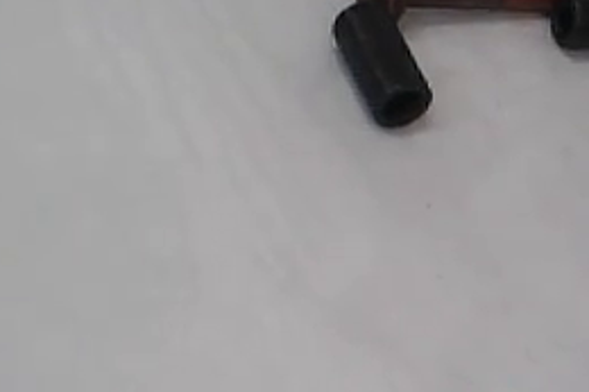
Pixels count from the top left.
The matte black cylindrical sleeve at pixel (372, 46) is roughly 18 mm across.
Lengthwise, the matte black cylindrical sleeve at pixel (372, 46) comes in at around 36 mm.
